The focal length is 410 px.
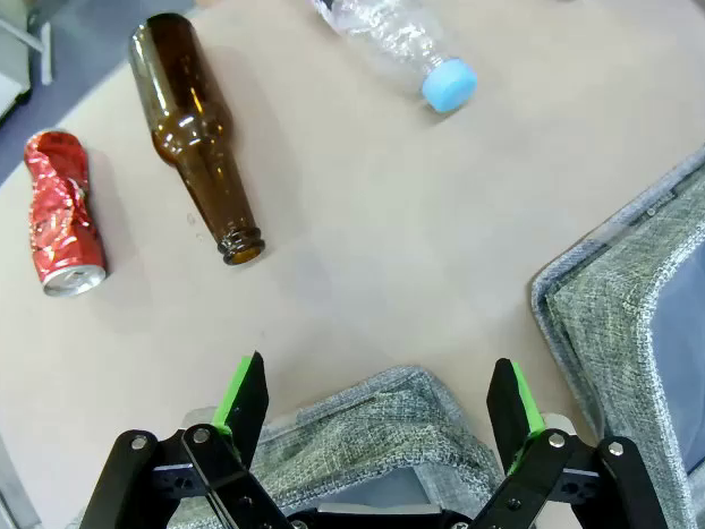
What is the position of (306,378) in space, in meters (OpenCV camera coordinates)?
(-0.028, 0.070, 0.244)

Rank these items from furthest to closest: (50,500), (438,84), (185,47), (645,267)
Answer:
(50,500) > (185,47) > (438,84) > (645,267)

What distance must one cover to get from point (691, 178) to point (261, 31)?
33.3 cm

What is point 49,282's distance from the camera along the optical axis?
231 millimetres

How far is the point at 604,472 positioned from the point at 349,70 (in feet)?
0.872

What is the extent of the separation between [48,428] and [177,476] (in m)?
0.299

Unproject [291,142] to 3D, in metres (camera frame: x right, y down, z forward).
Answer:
(-0.040, -0.080, 0.260)

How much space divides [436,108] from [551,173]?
8.3cm

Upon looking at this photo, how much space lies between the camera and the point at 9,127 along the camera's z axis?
60.35 inches

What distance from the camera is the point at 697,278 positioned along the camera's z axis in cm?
20.3

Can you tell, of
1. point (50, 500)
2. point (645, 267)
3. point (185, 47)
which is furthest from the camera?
point (50, 500)

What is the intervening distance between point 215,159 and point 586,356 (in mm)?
227

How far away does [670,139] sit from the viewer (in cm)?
22.2

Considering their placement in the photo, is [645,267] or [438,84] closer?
[645,267]

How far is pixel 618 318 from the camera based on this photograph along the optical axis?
13.2 centimetres

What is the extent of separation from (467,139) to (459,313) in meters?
0.108

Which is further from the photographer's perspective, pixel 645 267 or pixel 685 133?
pixel 685 133

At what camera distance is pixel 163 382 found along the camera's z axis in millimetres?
257

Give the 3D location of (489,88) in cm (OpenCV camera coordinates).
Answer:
(9.0, -11.6, 24.5)

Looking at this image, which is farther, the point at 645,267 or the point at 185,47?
the point at 185,47

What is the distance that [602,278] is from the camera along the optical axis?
15.5 cm

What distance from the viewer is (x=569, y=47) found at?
239 millimetres

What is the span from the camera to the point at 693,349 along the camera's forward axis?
0.199 meters
